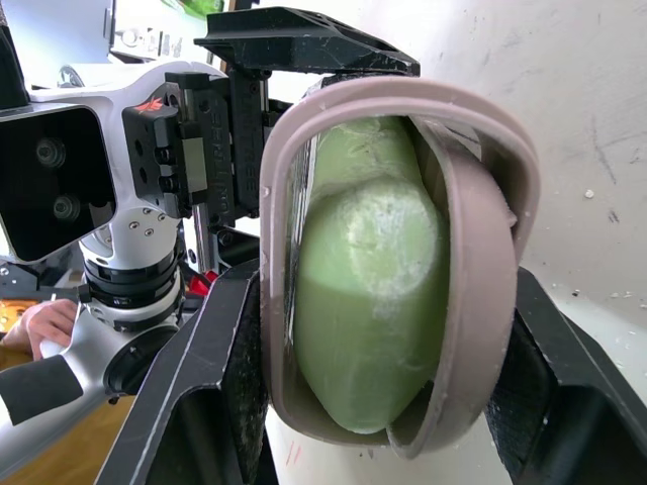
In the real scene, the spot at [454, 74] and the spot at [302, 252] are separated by 12.6 cm, point to point.
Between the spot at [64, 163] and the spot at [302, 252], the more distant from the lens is the spot at [64, 163].
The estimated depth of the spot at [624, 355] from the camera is 8.5 cm.
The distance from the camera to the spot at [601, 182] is 9.9 cm.
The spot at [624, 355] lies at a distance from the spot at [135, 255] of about 23.7 cm.
